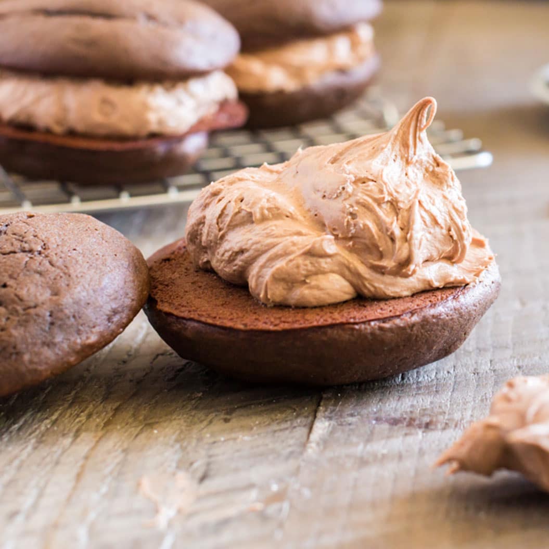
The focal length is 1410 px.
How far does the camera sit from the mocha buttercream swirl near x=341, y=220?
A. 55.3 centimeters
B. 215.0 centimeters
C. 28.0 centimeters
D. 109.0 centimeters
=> C
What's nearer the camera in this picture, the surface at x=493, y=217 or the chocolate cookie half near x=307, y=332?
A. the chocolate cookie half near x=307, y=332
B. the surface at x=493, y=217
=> A
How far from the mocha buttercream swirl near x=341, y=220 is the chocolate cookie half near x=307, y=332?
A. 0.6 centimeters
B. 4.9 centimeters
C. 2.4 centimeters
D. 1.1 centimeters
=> C
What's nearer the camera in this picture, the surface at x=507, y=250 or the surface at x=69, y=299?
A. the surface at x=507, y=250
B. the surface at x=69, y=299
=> B
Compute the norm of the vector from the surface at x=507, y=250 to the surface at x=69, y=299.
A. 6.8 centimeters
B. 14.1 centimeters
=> B
